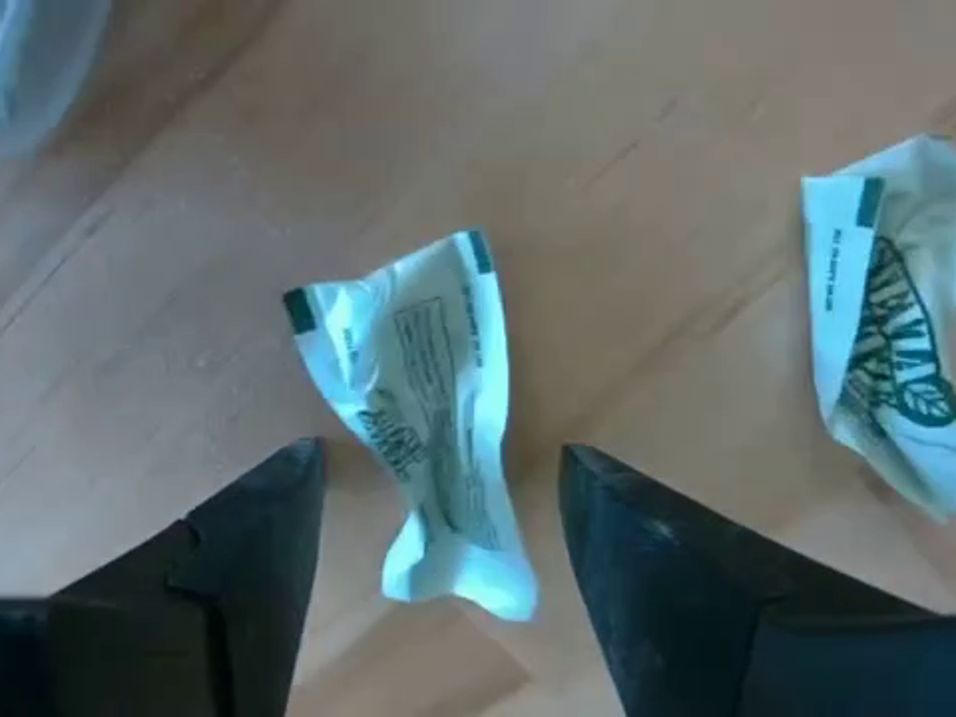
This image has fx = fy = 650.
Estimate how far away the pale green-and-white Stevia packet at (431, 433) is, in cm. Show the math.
Physical size ≈ 5.7 cm
Endpoints: (384, 267), (481, 606)
Size in the image = √((481 - 384)² + (606 - 267)²) = 353 px
Distance = focal length · physical size / size in the image = 650 · 5.7 / 353 = 10.5 cm
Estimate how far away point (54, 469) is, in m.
0.108
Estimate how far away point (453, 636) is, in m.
0.121
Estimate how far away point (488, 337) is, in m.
0.098
